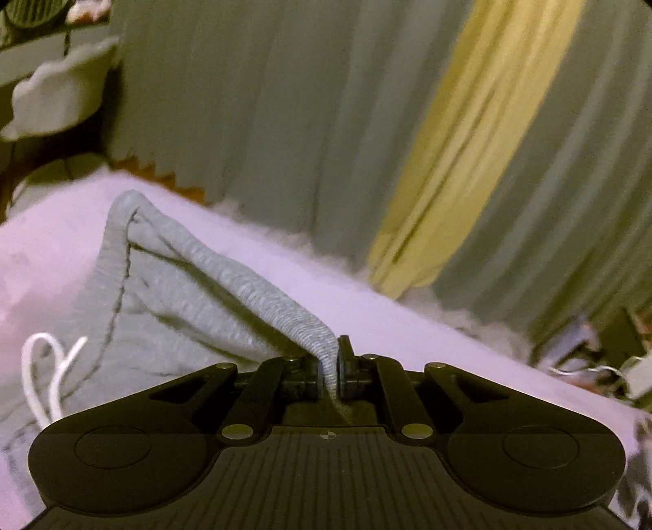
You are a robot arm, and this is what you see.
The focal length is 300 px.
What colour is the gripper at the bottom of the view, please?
The gripper is black.
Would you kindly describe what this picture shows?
A robot gripper holds part of a piece of clothing over a pale bed-like surface, with long curtains hanging behind it and some clutter off to the sides.
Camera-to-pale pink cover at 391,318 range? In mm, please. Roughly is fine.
391
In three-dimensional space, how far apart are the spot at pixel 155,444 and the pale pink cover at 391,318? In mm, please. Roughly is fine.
360
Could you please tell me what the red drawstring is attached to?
The drawstring is white, on the grey garment.
